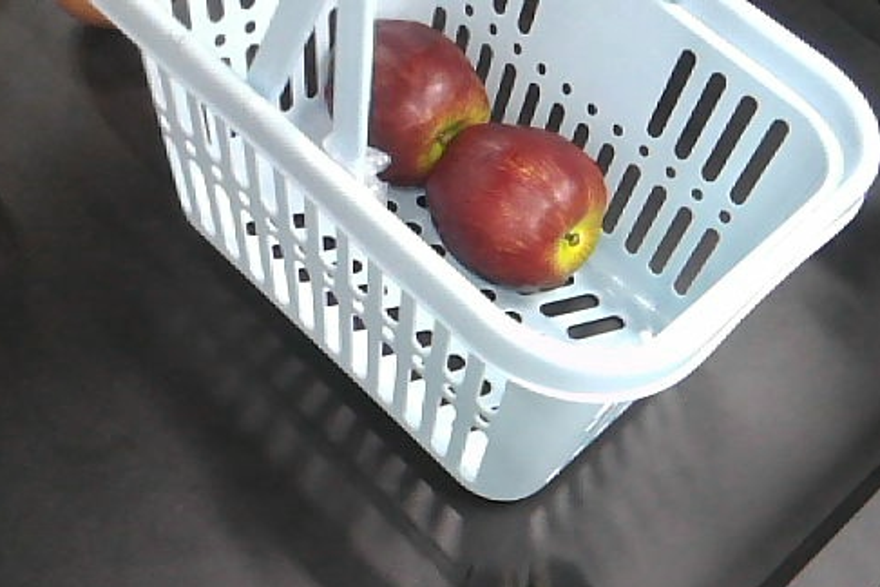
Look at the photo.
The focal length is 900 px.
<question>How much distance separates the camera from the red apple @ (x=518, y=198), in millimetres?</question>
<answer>370 millimetres.</answer>
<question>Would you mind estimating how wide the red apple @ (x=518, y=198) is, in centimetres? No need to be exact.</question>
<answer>8 centimetres.</answer>
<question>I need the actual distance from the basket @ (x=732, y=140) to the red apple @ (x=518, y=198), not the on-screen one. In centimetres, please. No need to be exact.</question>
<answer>10 centimetres.</answer>
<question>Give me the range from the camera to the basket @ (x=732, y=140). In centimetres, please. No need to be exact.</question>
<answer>38 centimetres.</answer>
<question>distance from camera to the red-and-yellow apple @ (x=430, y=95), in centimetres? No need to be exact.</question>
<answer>39 centimetres.</answer>
